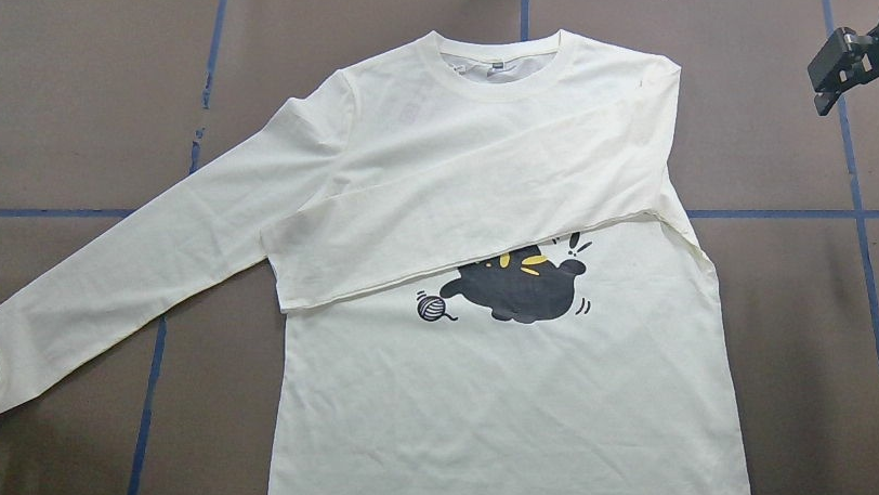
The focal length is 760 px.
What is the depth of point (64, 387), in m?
0.819
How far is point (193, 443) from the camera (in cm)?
79.6
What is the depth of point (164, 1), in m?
1.004
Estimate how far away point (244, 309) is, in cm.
85.5
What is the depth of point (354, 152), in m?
0.912
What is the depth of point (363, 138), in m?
0.928
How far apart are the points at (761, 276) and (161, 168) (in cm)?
72.5
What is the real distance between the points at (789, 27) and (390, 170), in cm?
55.6
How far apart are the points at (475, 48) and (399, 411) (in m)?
0.479
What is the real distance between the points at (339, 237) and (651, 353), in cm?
37.6
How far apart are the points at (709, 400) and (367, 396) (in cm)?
36.9
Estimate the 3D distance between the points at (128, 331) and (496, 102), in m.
0.500
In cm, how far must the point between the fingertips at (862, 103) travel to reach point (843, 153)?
17.7
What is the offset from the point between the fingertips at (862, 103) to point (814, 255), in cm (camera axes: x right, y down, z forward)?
-0.4, 14.5, 12.2
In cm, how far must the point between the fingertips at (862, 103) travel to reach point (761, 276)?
21.3
